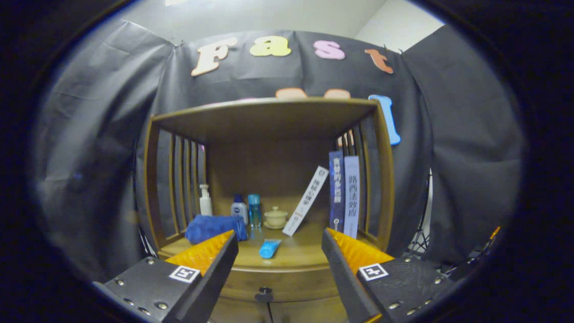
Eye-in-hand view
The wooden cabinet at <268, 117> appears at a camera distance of 39.5 centimetres.
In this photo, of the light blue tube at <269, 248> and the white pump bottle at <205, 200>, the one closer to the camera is the light blue tube.
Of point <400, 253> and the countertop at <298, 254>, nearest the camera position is the countertop at <298, 254>.
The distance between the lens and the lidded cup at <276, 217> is 49.8 centimetres.
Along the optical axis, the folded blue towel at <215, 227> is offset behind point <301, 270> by 11.5 centimetres.
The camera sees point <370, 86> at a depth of 76.8 centimetres.
